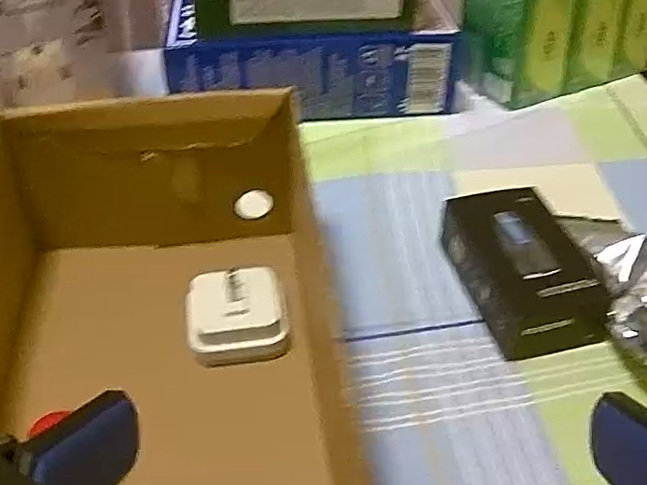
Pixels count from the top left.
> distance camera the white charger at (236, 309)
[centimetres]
Relative to the camera, the white charger at (236, 309) sits at a depth of 43.4 cm.
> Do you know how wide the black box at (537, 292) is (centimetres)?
The black box at (537, 292) is roughly 8.4 cm across.
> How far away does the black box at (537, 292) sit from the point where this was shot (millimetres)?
The black box at (537, 292) lies at roughly 449 mm from the camera.
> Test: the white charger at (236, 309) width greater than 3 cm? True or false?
true
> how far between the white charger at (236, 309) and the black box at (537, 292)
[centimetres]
The Euclidean distance from the white charger at (236, 309) to the black box at (537, 292) measures 19.6 cm.
